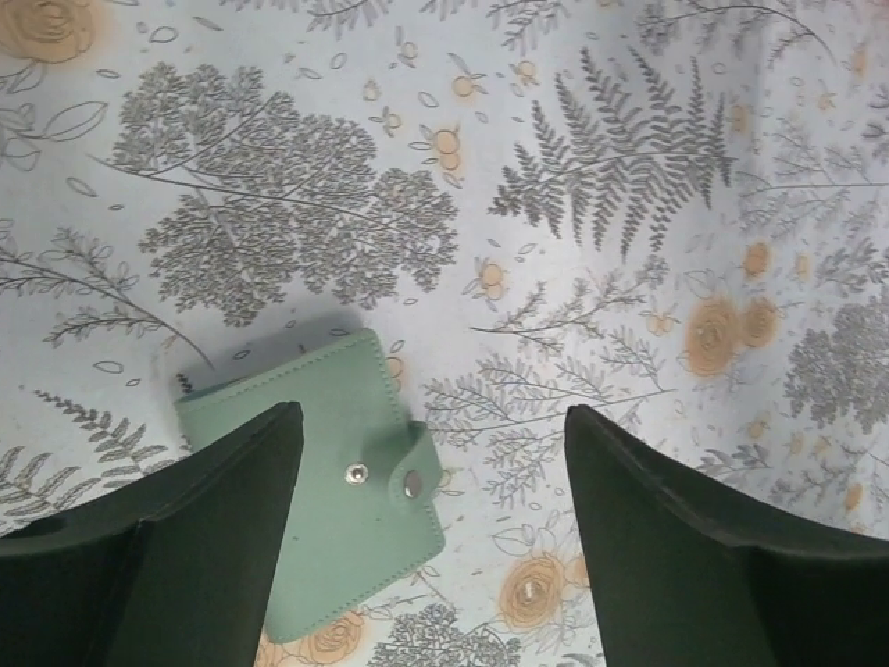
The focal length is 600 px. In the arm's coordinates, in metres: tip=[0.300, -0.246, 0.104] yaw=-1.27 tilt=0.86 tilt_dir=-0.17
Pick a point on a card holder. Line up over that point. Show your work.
Card holder: pixel (364, 535)
Going straight down, the gripper lands at: (331, 362)
Gap right in the picture ~ 0.012 m
Gap up in the picture ~ -0.071 m
Picture right, in the arm's axes = (cos(yaw), sin(yaw)) = (cos(-1.27), sin(-1.27)) = (0.296, -0.955)
Picture up, in the arm's axes = (-sin(yaw), cos(yaw)) = (0.955, 0.296)
Move = gap right * picture right + gap up * picture up = 0.012 * (0.296, -0.955) + (-0.071) * (0.955, 0.296) = (-0.064, -0.032) m
Goal = tip + move = (0.300, -0.246) + (-0.064, -0.032) = (0.236, -0.278) m
Distance to move = sqrt((-0.064)**2 + (-0.032)**2) = 0.072 m
Lined up to begin with (within 0.02 m)? 0.072 >= 0.02, so no
